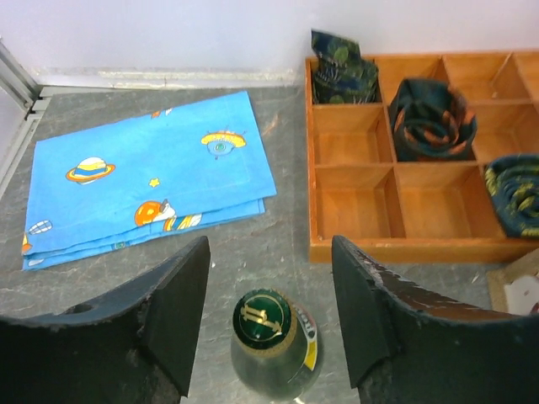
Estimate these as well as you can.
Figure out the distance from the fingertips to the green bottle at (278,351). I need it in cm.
4.5 cm

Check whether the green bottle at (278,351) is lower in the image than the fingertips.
yes

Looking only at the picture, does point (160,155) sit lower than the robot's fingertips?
no

